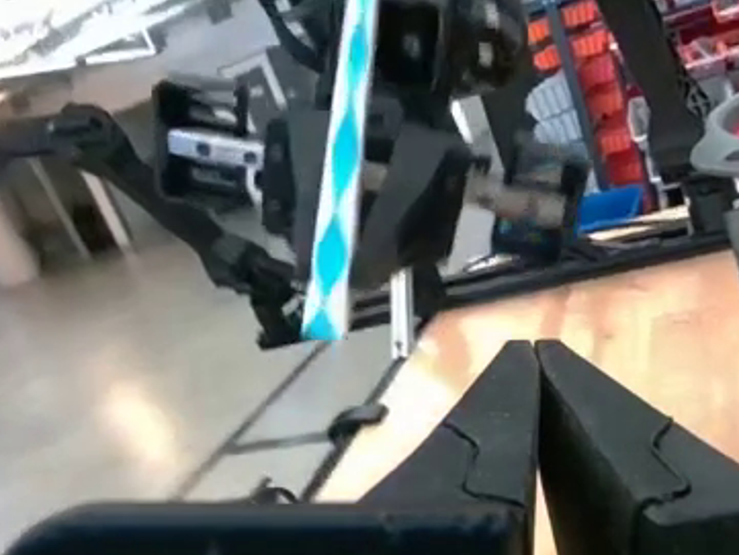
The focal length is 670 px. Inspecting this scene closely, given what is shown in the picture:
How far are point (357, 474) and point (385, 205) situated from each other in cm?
38.3

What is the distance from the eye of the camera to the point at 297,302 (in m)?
0.992

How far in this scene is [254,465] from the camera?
2.557 m

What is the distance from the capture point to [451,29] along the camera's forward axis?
260mm

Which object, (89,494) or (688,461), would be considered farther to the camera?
(89,494)

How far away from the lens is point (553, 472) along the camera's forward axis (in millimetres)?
85

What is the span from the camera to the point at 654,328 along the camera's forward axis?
1.936 feet

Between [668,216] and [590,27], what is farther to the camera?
[590,27]

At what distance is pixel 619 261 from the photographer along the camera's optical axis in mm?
734

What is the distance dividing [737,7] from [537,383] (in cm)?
234.5

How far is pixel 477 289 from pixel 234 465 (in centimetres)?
203.2

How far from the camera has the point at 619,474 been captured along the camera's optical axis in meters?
0.061

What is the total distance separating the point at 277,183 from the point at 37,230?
6.475 meters

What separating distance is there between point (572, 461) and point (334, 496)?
514mm

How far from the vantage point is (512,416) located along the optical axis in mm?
74

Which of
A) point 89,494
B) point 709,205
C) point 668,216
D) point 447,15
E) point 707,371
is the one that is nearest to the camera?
point 447,15

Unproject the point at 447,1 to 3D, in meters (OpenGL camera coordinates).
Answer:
(0.031, 0.111, -0.259)

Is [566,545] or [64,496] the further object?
[64,496]

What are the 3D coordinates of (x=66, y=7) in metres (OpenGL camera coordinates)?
(-2.112, 1.914, -4.918)

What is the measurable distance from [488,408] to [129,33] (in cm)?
563.2

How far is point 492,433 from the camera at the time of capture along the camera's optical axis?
7.0 cm

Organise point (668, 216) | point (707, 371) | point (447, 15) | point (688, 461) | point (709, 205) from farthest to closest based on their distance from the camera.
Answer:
point (668, 216) > point (709, 205) > point (707, 371) > point (447, 15) > point (688, 461)

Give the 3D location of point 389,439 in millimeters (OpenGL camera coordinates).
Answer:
(21, -146, -608)
